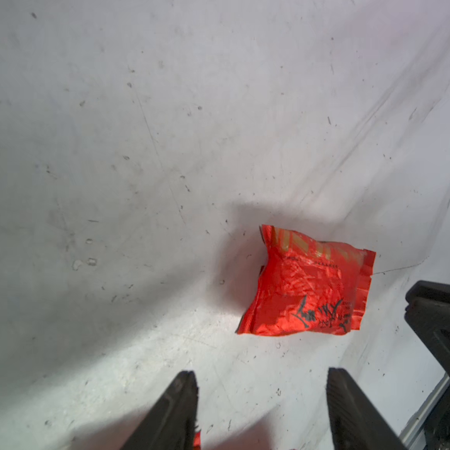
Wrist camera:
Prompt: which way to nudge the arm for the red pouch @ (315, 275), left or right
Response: right

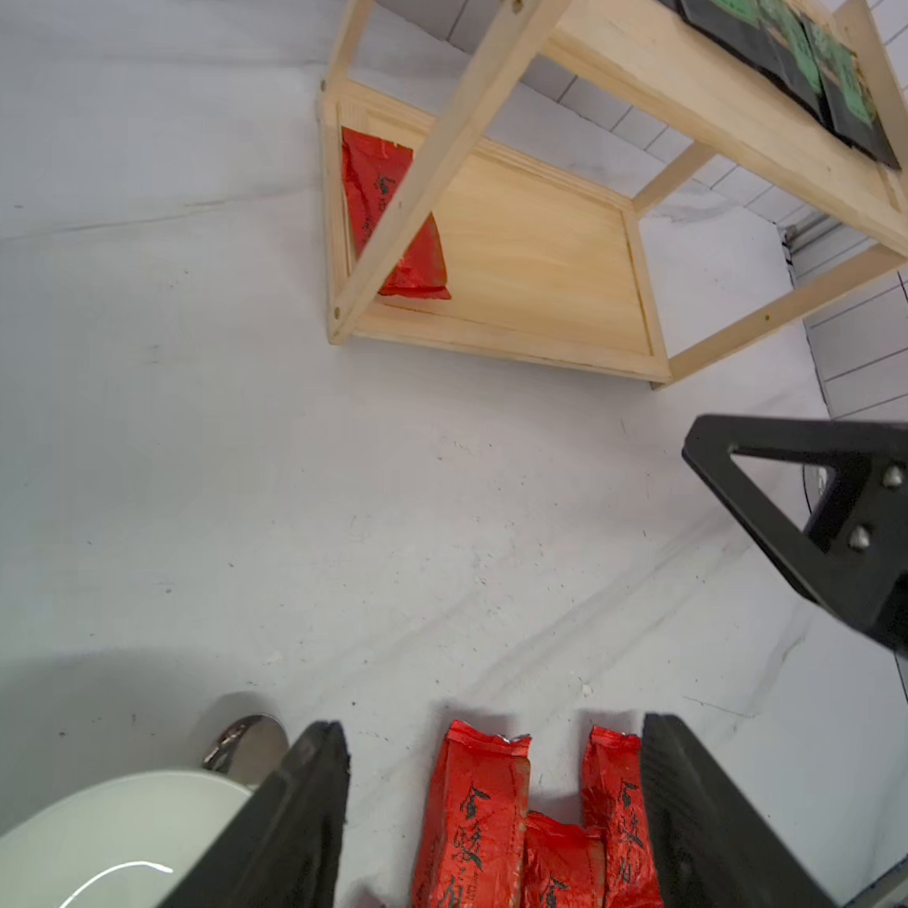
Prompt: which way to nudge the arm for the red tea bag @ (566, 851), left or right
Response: right

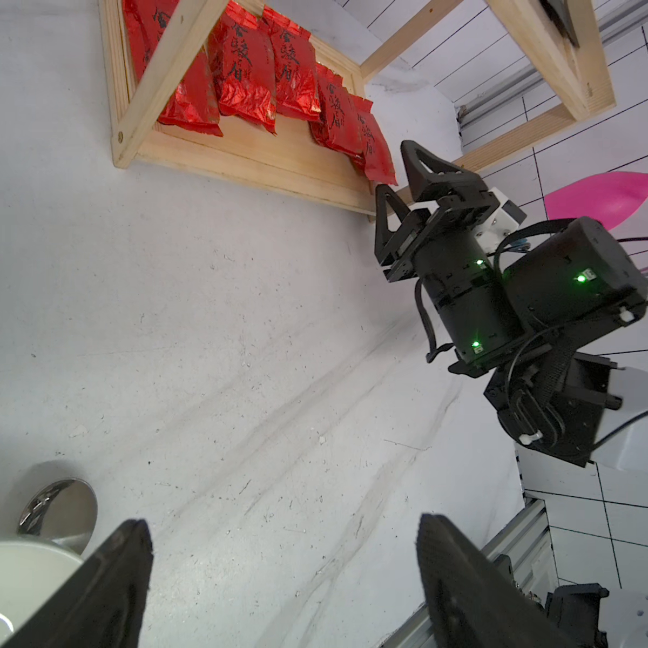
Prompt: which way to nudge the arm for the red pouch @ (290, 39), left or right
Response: right

